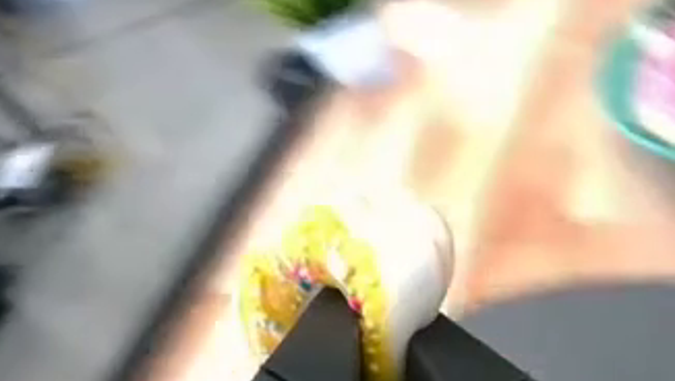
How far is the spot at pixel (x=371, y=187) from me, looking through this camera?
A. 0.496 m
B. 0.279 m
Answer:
A. 0.496 m
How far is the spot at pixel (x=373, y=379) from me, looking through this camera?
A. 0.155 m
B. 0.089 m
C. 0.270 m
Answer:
B. 0.089 m
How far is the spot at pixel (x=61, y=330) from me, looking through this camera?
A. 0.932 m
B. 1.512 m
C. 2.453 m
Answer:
C. 2.453 m
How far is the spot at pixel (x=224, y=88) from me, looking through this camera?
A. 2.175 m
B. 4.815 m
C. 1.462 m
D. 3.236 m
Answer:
D. 3.236 m
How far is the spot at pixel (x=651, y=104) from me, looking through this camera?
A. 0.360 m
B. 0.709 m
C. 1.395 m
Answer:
A. 0.360 m
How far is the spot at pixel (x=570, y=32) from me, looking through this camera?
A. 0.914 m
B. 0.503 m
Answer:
B. 0.503 m
